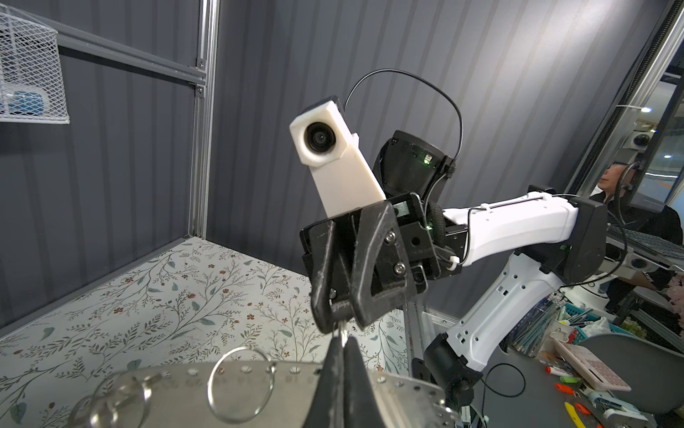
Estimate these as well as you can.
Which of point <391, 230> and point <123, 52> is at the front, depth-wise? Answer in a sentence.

Of point <391, 230> and point <123, 52>, the one in front from the camera's view is point <391, 230>.

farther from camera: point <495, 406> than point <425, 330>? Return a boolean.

False

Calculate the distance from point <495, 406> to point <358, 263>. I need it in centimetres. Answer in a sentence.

The segment joining point <495, 406> and point <358, 263> has a length of 62.4 centimetres.

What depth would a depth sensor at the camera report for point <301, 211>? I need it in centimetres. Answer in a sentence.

Seen from the camera, point <301, 211> lies at a depth of 75.7 centimetres.

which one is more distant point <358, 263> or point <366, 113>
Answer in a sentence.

In terms of distance to the camera, between point <358, 263> and point <366, 113> the larger belongs to point <366, 113>.

